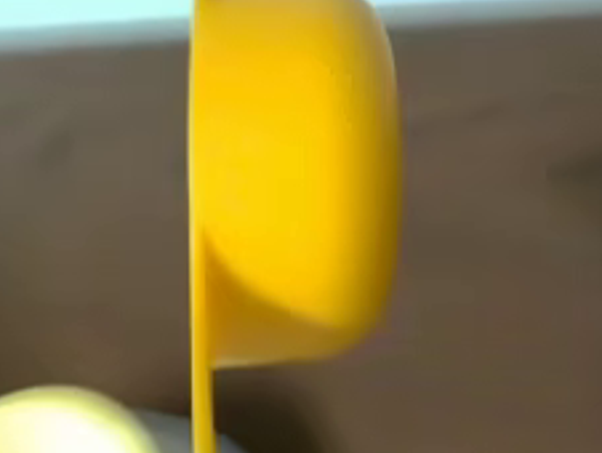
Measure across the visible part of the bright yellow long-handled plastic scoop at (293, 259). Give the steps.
True span ≈ 2.7 cm
Edges: (190, 259), (392, 259)
Apparent span = 392 - 190 = 202 px
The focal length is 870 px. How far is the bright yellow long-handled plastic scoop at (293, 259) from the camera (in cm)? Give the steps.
Distance = focal length * true span / apparent span = 870 * 2.7 / 202 = 11.6 cm
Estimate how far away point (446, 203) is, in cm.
38.7
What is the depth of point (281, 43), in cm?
11.4
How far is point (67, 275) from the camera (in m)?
0.468
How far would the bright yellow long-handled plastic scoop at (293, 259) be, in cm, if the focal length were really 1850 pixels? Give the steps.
Distance = focal length * true span / apparent span = 1850 * 2.7 / 202 = 24.7 cm
